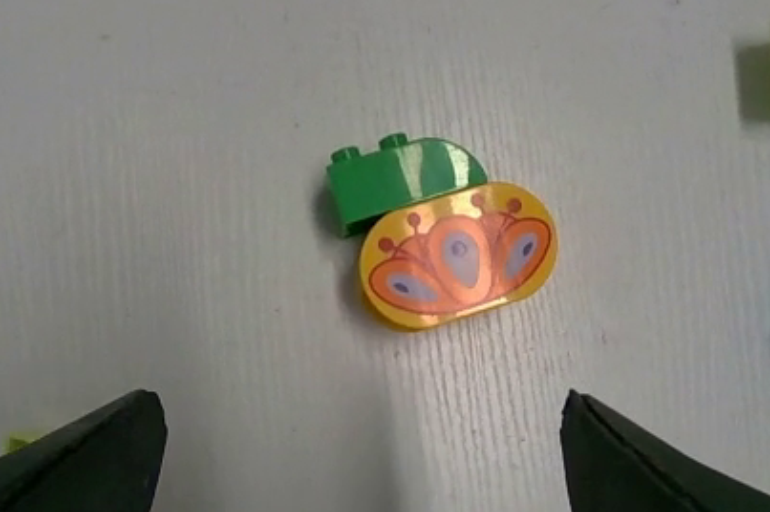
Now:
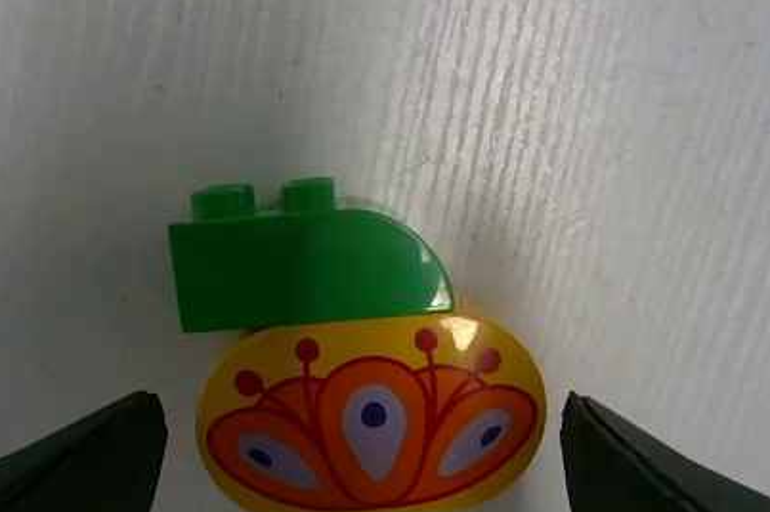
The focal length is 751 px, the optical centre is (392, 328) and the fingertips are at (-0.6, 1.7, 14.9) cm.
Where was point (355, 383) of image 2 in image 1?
[444, 232]
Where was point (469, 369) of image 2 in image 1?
[505, 212]
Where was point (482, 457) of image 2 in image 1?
[526, 263]
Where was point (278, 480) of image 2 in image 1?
[414, 299]
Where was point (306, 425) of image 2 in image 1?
[423, 262]
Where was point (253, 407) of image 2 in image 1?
[391, 258]
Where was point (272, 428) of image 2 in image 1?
[404, 269]
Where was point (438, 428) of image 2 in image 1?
[496, 250]
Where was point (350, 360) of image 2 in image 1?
[438, 219]
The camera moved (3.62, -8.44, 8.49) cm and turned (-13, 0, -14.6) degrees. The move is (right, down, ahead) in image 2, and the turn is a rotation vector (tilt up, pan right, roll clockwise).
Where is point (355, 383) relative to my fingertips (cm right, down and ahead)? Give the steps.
Same point in image 1: (444, 232)
Lens distortion: small
Without the rotation = (444, 232) rotated by (13, 0, 14.6) degrees = (493, 70)
Parallax in y = 70 - 383 = -313 px
Pixels from centre = 70 - 328 = -258 px
Depth = (focal length × move down - pixels from centre × move ahead) / parallax = (751 × (-8.44) - (-258) × 8.49) / (-313) = (-6338.44 - (-2190.42)) / (-313) = -4148.02 / (-313) = 13.3 cm
Right of the camera = (x - centre x) × depth / focal length = (355 - 392) × 13.3 / 751 = -0.7 cm
Down from the camera = (y - centre y) × depth / focal length = (383 - 328) × 13.3 / 751 = 1.0 cm
From the fingertips = (right, down, depth) - fingertips = (-0.7, 1.0, 13.3) - (-0.6, 1.7, 14.9) = (-0.1, -0.7, -1.6) cm
Is that point where the fingertips would close? maybe
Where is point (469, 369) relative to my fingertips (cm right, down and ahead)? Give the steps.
Same point in image 1: (505, 212)
Lens distortion: small
Without the rotation = (505, 212) rotated by (13, 0, 14.6) degrees = (561, 65)
Parallax in y = 65 - 369 = -304 px
Pixels from centre = 65 - 328 = -263 px
Depth = (focal length × move down - pixels from centre × move ahead) / parallax = (751 × (-8.44) - (-263) × 8.49) / (-304) = (-6338.44 - (-2232.87)) / (-304) = -4105.57 / (-304) = 13.5 cm
Right of the camera = (x - centre x) × depth / focal length = (469 - 392) × 13.5 / 751 = 1.4 cm
Down from the camera = (y - centre y) × depth / focal length = (369 - 328) × 13.5 / 751 = 0.7 cm
From the fingertips = (right, down, depth) - fingertips = (1.4, 0.7, 13.5) - (-0.6, 1.7, 14.9) = (2.0, -1.0, -1.4) cm
Is that point where the fingertips would close? maybe
